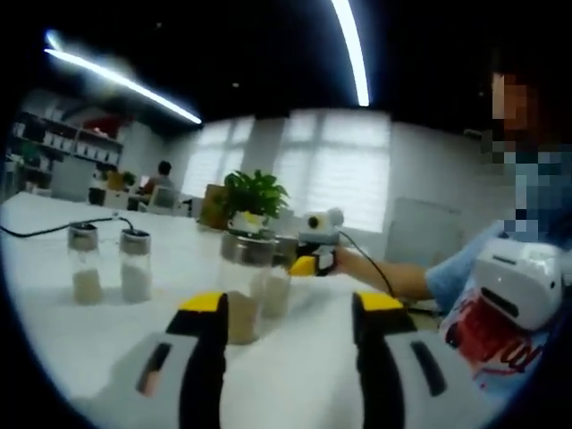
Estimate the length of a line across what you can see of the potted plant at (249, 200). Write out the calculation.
Real size ≈ 32.0 cm
Edges: (224, 193), (279, 210)
Size in the image = √((279 - 224)² + (210 - 193)²) = 58 px
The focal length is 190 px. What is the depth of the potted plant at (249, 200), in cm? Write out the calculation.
Distance from the camera = focal length · real size / size in the image = 190 · 32.0 / 58 = 104.8 cm
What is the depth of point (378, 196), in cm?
222.2
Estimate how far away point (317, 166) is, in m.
2.587
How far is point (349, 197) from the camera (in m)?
2.356
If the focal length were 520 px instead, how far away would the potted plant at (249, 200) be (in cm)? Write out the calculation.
Distance from the camera = focal length · real size / size in the image = 520 · 32.0 / 58 = 286.9 cm
